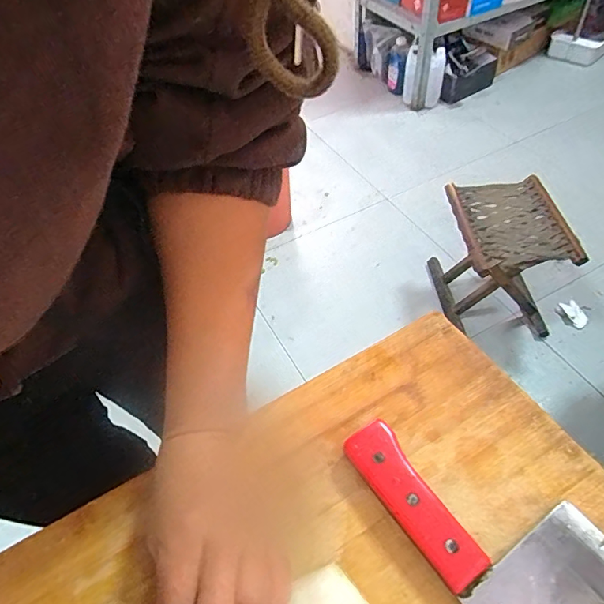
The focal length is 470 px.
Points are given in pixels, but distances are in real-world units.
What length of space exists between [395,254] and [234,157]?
1.231 metres

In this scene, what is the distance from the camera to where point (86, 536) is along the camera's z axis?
11.20 inches

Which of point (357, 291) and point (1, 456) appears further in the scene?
point (357, 291)

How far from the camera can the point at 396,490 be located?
0.268 meters

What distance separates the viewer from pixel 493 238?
1057 mm

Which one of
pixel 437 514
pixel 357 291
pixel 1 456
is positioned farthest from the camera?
pixel 357 291

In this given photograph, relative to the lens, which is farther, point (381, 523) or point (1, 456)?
point (1, 456)

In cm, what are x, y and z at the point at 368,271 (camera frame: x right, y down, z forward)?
(20.1, -9.3, 142.4)

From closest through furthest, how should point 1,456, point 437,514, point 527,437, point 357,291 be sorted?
point 437,514, point 527,437, point 1,456, point 357,291

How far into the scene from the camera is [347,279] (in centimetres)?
142.2

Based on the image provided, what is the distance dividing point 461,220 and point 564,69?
4.395 feet

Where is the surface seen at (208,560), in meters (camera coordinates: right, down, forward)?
(-0.042, 0.118, 0.212)

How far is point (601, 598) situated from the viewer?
0.239m

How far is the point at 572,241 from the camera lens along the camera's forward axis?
3.308ft

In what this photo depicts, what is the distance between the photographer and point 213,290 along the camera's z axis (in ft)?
0.888

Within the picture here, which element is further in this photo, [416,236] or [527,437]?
[416,236]

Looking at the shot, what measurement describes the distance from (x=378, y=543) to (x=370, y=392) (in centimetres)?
9.7

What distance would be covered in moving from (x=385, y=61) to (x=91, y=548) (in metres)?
2.045

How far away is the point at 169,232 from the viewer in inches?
10.43

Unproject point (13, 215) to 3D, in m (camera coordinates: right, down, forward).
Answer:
(-0.080, -0.024, 0.131)

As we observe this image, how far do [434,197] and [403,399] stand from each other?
1286mm

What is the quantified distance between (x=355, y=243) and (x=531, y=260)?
60.4 centimetres

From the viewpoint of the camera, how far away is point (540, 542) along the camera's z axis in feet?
0.844
